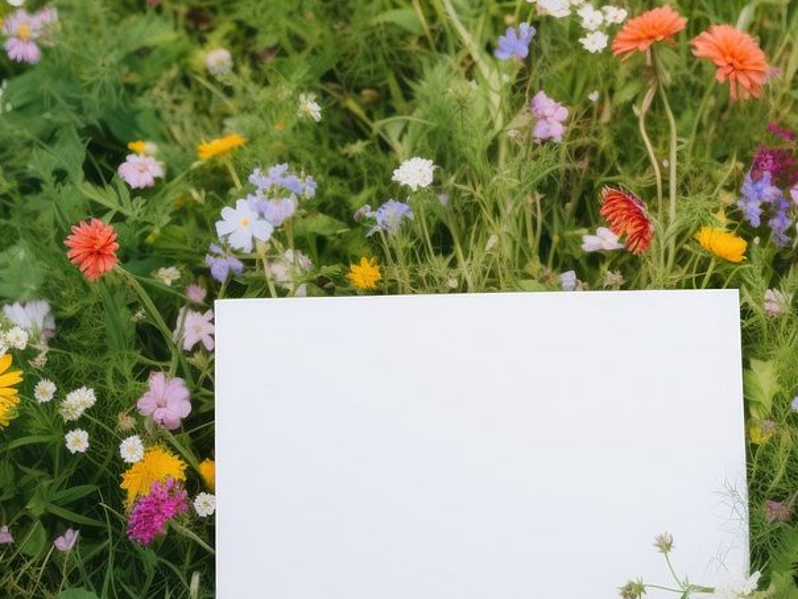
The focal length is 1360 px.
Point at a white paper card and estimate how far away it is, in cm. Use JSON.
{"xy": [472, 461], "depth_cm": 58.8}
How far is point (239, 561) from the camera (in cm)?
58.1
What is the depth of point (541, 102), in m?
0.64
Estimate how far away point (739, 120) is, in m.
0.66
